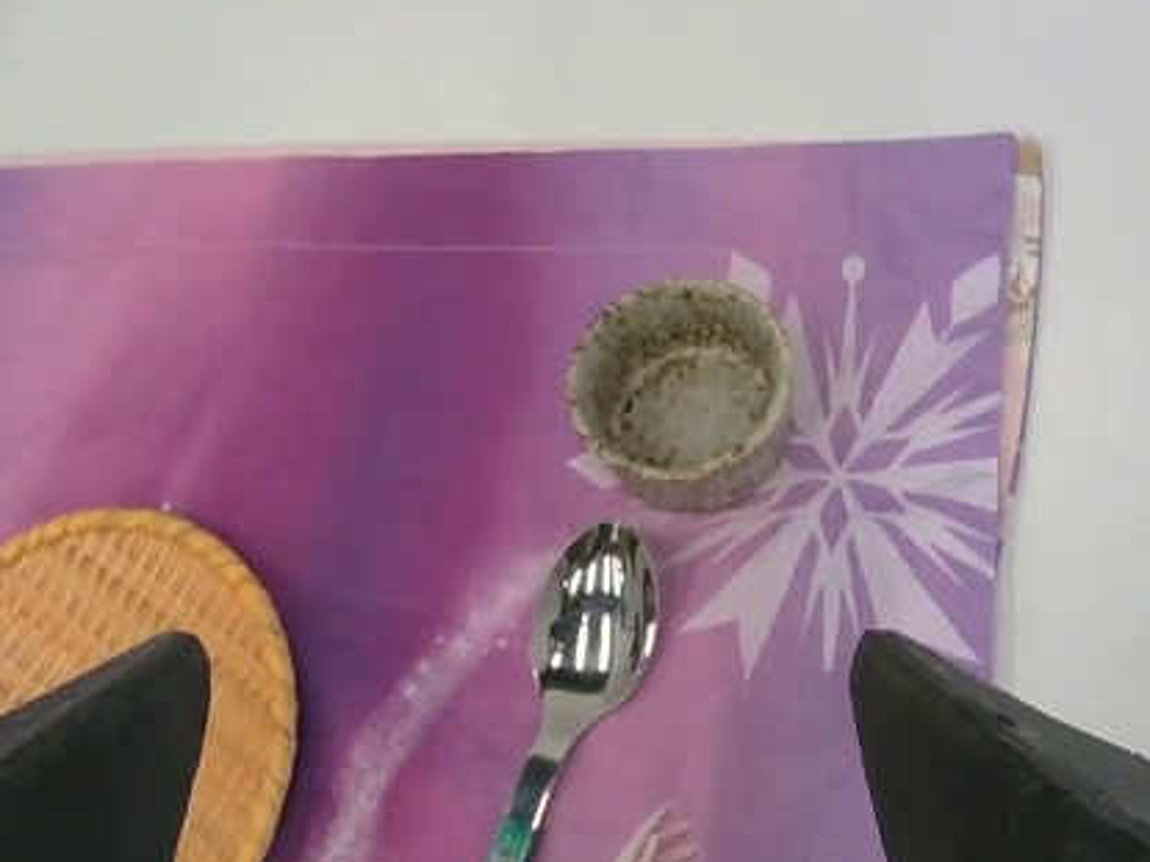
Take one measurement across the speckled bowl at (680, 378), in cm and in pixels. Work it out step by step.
True size ≈ 7.5 cm
Opposite edges: (680, 281), (680, 511)
Size in the image = 511 − 281 = 230 px
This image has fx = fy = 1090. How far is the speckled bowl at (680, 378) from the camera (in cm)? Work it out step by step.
Distance = focal length × true size ÷ size in the image = 1090 × 7.5 ÷ 230 = 35.5 cm
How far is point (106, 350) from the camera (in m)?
0.462
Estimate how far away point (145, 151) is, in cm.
50.4
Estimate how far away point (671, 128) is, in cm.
42.6
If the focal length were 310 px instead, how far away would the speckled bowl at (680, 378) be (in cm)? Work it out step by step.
Distance = focal length × true size ÷ size in the image = 310 × 7.5 ÷ 230 = 10.1 cm
